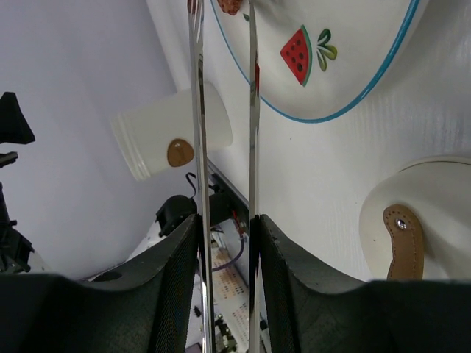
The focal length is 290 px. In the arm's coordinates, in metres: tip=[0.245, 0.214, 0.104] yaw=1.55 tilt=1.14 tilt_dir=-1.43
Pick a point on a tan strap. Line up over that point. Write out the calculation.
Tan strap: at (401, 222)
Spot straight below the gripper: (370, 157)
Error right in the picture ≈ 0.042 m
Error up in the picture ≈ 0.016 m (measured in the arm's xy plane; from this camera angle, the point appears below the landing spot)
Picture right, in the arm's axes = (cos(yaw), sin(yaw)) = (cos(1.55), sin(1.55)) = (0.021, 1.000)
Picture up, in the arm's axes = (-sin(yaw), cos(yaw)) = (-1.000, 0.021)
Move = error right * picture right + error up * picture up = 0.042 * (0.021, 1.000) + 0.016 * (-1.000, 0.021) = (-0.015, 0.042) m
New position = tip + move = (0.245, 0.214) + (-0.015, 0.042) = (0.230, 0.256) m
Distance to move = sqrt((-0.015)^2 + 0.042^2) = 0.045 m
Lined up to begin with (within 0.02 m)? 0.045 >= 0.02, so no
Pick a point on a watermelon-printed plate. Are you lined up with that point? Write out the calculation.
Watermelon-printed plate: at (326, 51)
Spot straight below the gripper: (370, 157)
Error right in the picture ≈ -0.052 m
Error up in the picture ≈ 0.041 m
Picture right, in the arm's axes = (cos(yaw), sin(yaw)) = (cos(1.55), sin(1.55)) = (0.021, 1.000)
Picture up, in the arm's axes = (-sin(yaw), cos(yaw)) = (-1.000, 0.021)
Move = error right * picture right + error up * picture up = -0.052 * (0.021, 1.000) + 0.041 * (-1.000, 0.021) = (-0.042, -0.051) m
New position = tip + move = (0.245, 0.214) + (-0.042, -0.051) = (0.203, 0.163) m
Distance to move = sqrt((-0.042)^2 + (-0.051)^2) = 0.066 m
Lined up (within 0.02 m)? 0.066 >= 0.02, so no
